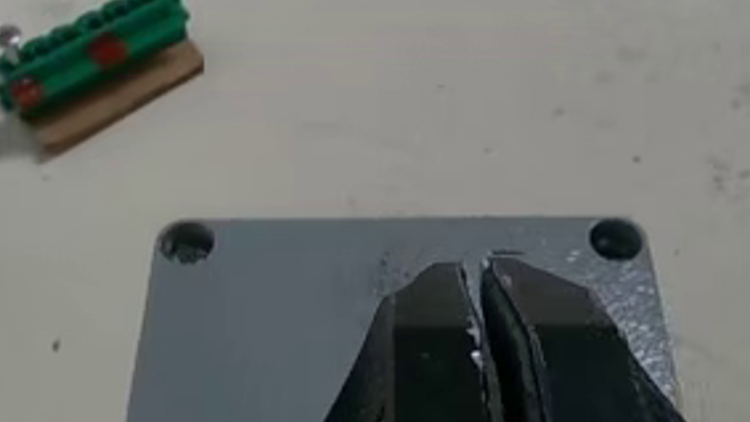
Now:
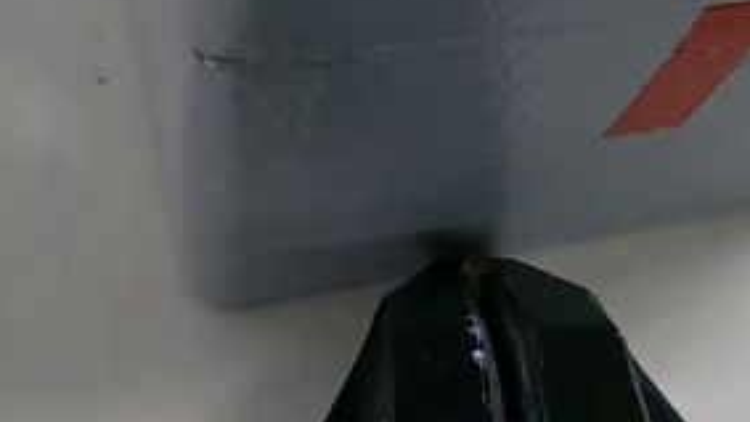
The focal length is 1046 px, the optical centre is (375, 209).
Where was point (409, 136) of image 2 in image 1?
out of view
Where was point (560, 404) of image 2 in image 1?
on the gripper
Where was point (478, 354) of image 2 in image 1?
on the gripper
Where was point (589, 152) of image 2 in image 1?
out of view
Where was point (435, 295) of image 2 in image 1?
on the gripper
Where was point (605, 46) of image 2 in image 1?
out of view
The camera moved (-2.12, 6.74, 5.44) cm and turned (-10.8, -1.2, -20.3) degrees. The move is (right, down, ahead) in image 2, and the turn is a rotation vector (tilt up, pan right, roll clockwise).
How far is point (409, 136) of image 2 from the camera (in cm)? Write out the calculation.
Match in image 1: out of view, so can't triangulate
Estimated depth ≈ 7.2 cm
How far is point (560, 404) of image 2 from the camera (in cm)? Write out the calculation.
Match in image 1: it moves with the camera, so can't triangulate
Estimated depth ≈ 7.2 cm
